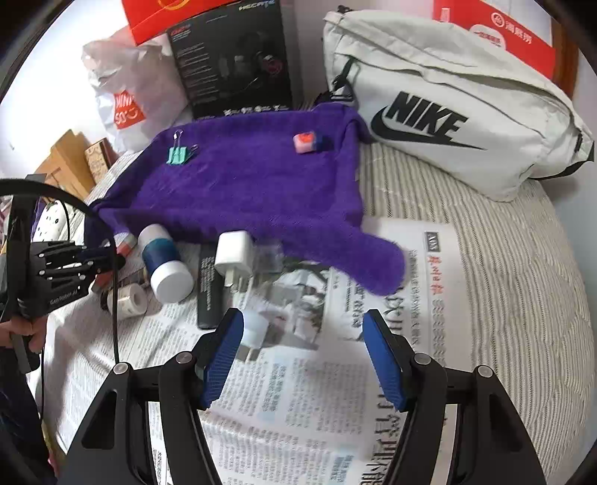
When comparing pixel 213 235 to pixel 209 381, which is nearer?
pixel 209 381

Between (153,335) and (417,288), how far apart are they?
0.223 m

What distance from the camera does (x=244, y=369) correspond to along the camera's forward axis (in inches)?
5.62

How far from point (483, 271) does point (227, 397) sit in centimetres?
23.7

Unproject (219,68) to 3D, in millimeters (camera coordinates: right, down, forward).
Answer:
(-143, -319, 277)

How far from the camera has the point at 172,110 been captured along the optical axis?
33.3cm

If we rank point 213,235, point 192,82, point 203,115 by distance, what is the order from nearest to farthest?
point 213,235 → point 192,82 → point 203,115

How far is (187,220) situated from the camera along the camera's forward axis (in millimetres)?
182

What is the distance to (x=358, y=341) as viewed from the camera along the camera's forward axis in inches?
5.83

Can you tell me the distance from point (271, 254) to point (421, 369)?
0.136 meters

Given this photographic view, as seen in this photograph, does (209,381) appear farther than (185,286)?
No

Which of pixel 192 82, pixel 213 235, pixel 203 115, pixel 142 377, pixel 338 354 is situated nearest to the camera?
pixel 142 377

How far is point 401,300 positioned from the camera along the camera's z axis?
0.523 ft

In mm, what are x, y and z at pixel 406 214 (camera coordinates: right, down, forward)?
(102, -39, 207)

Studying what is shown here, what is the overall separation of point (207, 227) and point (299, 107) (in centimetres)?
32.9

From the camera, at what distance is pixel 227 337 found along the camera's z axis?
0.292 feet

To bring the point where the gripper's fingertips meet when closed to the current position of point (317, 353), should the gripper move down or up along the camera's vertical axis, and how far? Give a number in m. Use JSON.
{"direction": "down", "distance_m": 0.031}

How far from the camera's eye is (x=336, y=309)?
16.3cm

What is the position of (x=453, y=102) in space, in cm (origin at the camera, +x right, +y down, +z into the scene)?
(15.8, -16.1, 16.2)

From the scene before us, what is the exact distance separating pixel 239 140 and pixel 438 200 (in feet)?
0.930

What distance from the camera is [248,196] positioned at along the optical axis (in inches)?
9.14

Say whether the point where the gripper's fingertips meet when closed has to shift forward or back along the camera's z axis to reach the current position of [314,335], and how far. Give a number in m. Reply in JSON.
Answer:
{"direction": "forward", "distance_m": 0.025}

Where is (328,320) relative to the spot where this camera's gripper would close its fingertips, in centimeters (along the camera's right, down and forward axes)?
(1.7, 1.1, 3.0)

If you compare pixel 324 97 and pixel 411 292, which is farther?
pixel 324 97

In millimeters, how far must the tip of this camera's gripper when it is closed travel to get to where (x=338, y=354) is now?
42

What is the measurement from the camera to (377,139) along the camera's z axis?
272 mm

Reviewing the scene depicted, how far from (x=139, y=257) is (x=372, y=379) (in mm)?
256
